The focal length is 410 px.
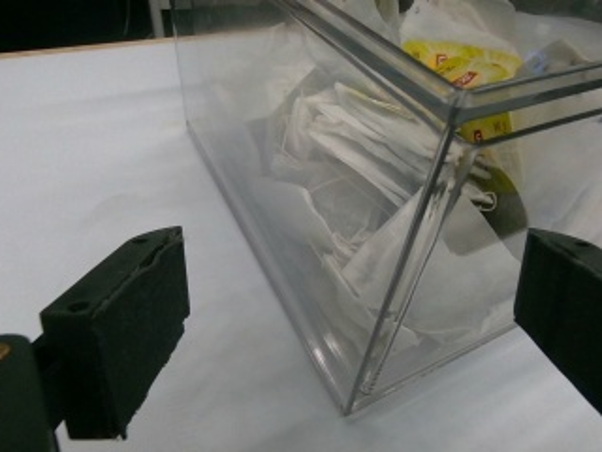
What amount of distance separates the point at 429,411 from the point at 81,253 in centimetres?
15.2

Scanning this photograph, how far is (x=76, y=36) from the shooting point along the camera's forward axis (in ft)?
4.776

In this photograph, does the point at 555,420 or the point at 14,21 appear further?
the point at 14,21

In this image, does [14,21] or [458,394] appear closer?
[458,394]

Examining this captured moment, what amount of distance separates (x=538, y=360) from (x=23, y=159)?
10.31 inches

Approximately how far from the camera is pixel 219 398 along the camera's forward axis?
0.137m

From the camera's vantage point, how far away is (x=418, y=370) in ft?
0.473

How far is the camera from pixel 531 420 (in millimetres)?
138

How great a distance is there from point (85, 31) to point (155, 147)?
1.521 metres

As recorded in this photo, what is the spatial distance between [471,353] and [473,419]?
0.025 metres

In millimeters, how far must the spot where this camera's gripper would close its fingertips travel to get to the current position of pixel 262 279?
67

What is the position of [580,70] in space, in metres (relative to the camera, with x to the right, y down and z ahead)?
(0.043, -0.024, 0.061)

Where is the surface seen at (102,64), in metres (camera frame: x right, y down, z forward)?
(-0.145, -0.118, 0.301)

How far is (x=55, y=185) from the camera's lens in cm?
20.5

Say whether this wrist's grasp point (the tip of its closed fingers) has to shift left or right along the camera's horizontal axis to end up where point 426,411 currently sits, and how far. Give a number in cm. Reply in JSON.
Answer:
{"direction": "right", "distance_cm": 3.1}

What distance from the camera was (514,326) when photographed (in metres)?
0.163

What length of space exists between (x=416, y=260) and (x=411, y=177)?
0.017 metres

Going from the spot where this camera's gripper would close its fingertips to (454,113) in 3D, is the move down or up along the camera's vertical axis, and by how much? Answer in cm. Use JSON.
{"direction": "up", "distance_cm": 2.3}

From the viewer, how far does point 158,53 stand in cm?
32.2

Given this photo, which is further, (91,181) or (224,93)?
(91,181)

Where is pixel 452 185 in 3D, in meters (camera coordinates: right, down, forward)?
(0.025, -0.007, 0.066)

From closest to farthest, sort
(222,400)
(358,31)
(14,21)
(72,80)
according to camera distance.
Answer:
(358,31)
(222,400)
(72,80)
(14,21)

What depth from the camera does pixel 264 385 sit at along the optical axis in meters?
0.141

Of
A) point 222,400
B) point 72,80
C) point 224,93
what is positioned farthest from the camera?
point 72,80

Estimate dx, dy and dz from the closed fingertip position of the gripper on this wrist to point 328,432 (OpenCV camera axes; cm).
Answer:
(-0.3, 5.9, 1.8)

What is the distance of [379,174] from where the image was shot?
3.12 inches

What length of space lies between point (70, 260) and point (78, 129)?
0.342 feet
